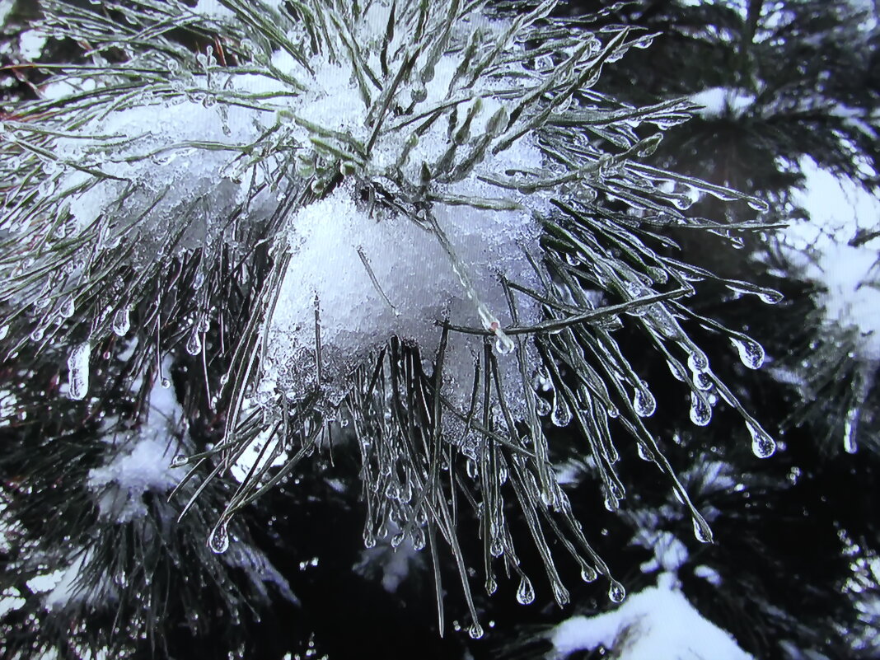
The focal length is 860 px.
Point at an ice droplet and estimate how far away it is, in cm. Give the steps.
Position in the image: (79, 371)
Edges: (76, 399), (83, 341)
Apparent span = √((83 − 76)² + (399 − 341)²) = 58 px
True span ≈ 1.5 cm
Depth = focal length × true span / apparent span = 860 × 1.5 / 58 = 22.2 cm
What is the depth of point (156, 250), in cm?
23.9
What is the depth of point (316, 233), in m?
0.22
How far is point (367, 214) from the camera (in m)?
0.21
